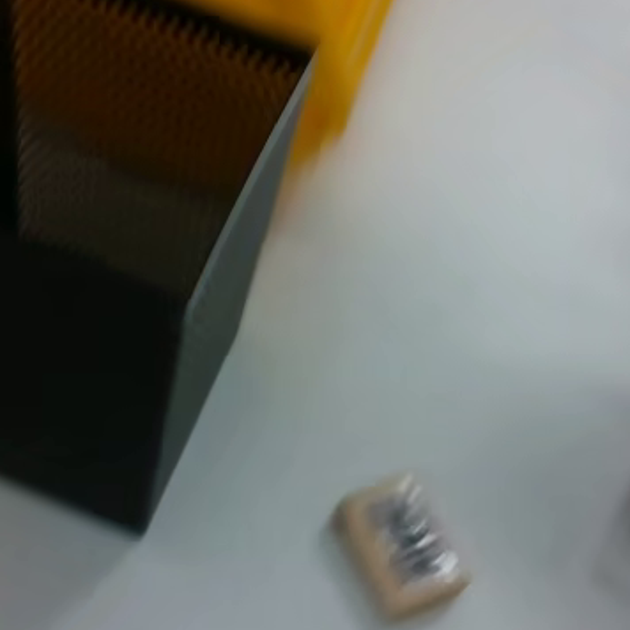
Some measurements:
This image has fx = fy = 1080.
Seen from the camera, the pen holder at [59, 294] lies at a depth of 20 centimeters.
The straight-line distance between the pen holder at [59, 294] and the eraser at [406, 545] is 12 centimeters.
